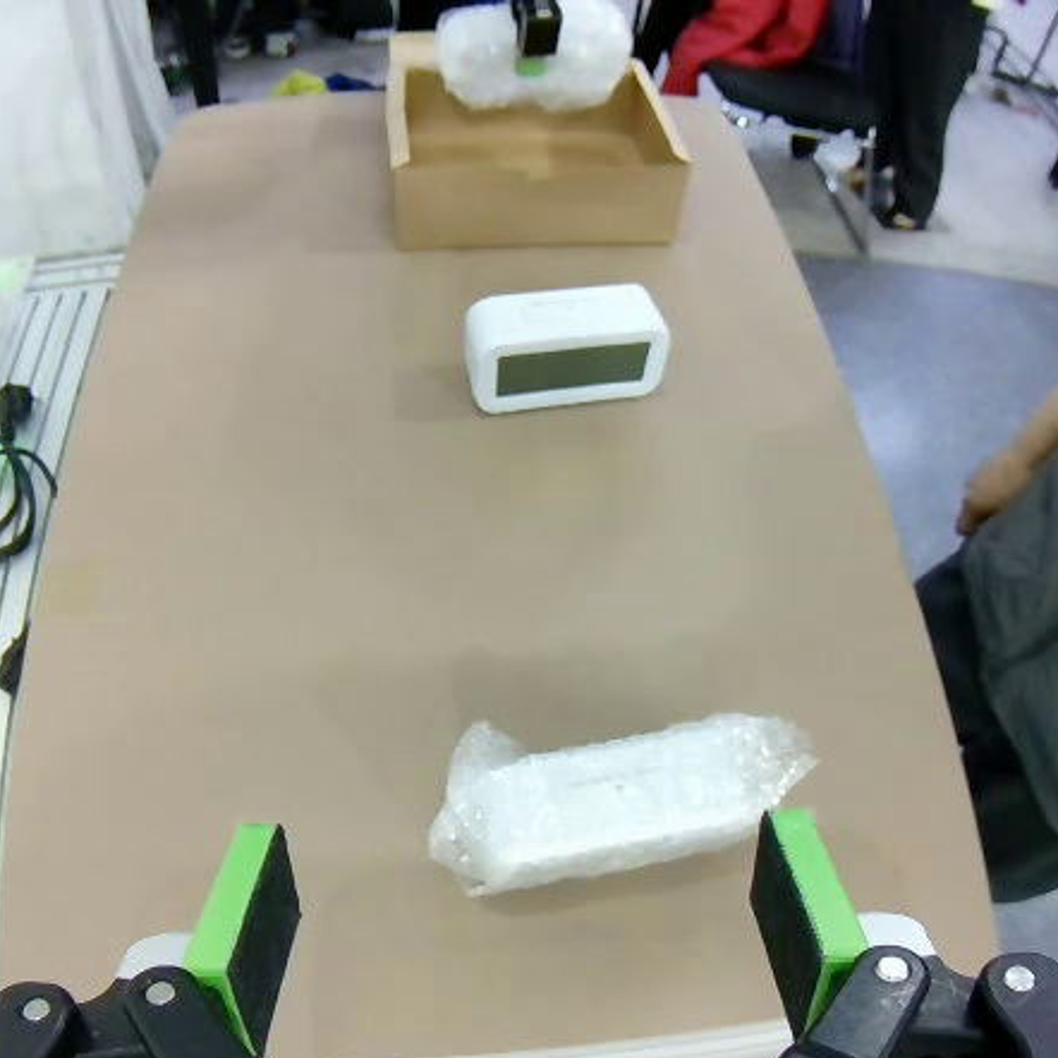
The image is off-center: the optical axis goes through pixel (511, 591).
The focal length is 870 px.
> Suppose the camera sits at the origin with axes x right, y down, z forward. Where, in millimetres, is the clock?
47, -165, 568
